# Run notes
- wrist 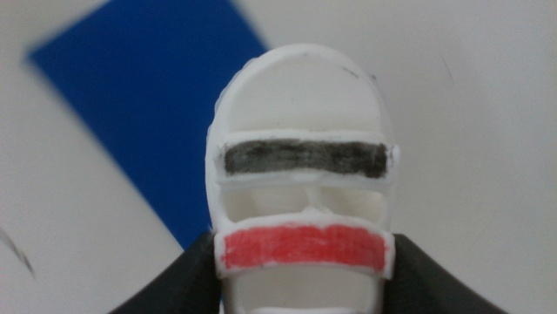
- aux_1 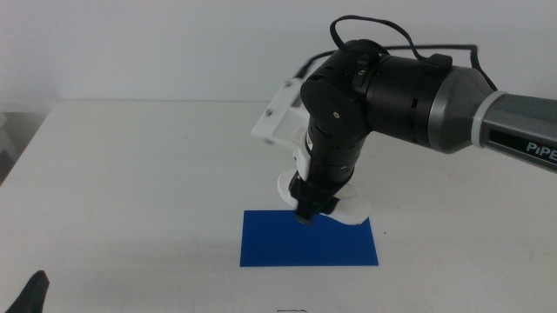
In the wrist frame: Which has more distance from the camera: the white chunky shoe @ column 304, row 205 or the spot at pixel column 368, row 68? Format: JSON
{"estimate": "spot at pixel column 368, row 68"}
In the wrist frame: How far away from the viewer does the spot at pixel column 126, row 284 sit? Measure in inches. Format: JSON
{"estimate_in": 8.2}
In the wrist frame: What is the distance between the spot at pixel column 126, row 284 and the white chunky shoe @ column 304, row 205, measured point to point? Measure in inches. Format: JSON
{"estimate_in": 5.8}
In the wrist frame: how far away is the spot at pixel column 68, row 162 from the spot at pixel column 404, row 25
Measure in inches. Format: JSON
{"estimate_in": 7.7}
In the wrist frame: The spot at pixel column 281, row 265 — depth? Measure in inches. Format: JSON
{"estimate_in": 3.7}
